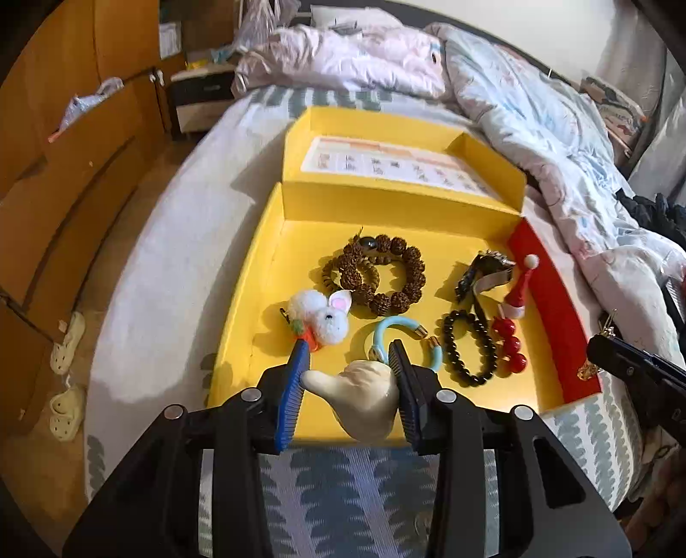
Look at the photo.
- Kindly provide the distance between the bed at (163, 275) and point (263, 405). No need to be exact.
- 25 cm
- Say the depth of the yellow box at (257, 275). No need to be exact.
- 23 cm
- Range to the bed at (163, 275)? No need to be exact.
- 24 cm
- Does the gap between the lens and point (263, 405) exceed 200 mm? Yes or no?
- no
